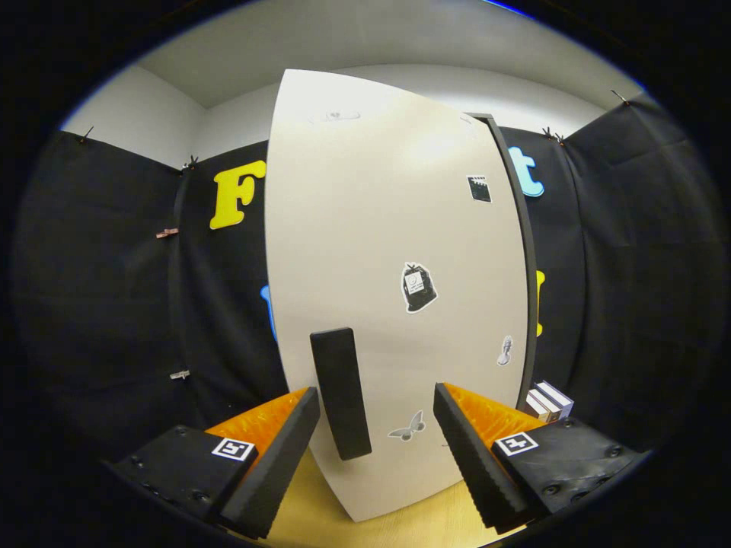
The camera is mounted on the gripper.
Along the viewing direction, how far away is pixel [548, 297] in centimeters?
Estimated at 74.7 centimetres.
How much farther into the scene does pixel [234, 148] lie than pixel [231, 304] in centimeters?
Roughly 12.6 centimetres.
What distance is pixel [225, 180] from the camera at in centimeters?
Estimated at 82.8 centimetres.
Work out how far pixel [253, 164] is from the camera's viewpoint. I need it in centimeters.
Its depth is about 82.3 centimetres.
Tell me how far into the scene pixel [269, 364] sits, measured from the camera. I need it in centimeters.
It's roughly 74.8 centimetres from the lens.
How far from the camera would you say pixel [233, 398] is in centimeters?
Estimated at 73.9 centimetres.
